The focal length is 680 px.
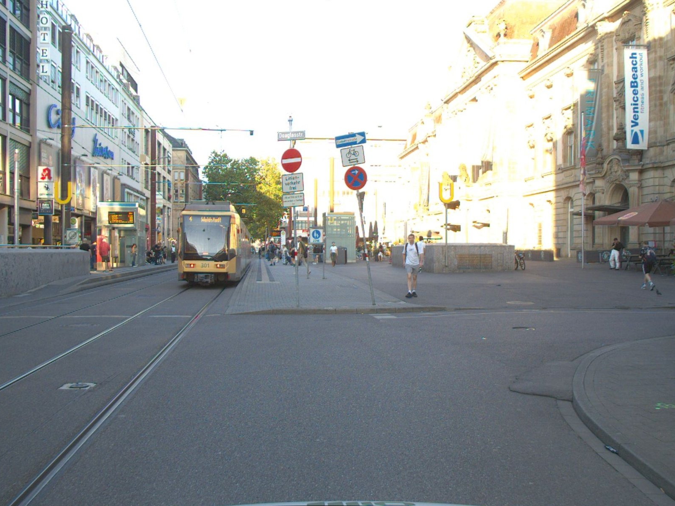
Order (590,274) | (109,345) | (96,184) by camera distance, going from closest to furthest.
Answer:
1. (109,345)
2. (590,274)
3. (96,184)

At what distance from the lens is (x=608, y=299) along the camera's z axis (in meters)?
20.4

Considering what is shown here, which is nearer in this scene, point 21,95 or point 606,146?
point 21,95

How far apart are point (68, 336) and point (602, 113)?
44.4 metres

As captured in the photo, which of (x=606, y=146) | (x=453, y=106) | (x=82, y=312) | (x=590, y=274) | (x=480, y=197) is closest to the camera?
(x=82, y=312)

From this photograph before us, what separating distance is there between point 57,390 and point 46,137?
46.0 meters

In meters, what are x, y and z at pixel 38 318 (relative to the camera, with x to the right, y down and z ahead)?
(-6.70, 1.40, 15.13)

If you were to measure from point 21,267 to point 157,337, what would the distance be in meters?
13.1

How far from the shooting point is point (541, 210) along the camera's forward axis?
196ft

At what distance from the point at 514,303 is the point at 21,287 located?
16005mm

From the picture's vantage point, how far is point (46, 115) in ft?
160

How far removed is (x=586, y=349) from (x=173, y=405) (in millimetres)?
6609

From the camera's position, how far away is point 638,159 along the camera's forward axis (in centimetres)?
4296

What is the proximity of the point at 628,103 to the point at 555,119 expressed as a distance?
49.2 feet

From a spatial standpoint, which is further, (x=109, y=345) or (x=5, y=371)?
(x=109, y=345)

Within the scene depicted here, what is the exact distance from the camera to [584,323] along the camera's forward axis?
14.2 meters

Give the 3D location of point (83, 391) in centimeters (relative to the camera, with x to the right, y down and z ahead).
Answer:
(-281, 146, 748)

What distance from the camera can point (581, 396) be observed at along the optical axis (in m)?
7.08

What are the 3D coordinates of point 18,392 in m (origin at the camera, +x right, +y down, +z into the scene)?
(-3.52, 1.47, 7.45)

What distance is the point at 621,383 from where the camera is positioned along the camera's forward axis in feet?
25.2

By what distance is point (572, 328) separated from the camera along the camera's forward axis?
13217 millimetres

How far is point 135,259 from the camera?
4774 centimetres

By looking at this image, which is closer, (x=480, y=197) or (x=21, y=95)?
(x=21, y=95)
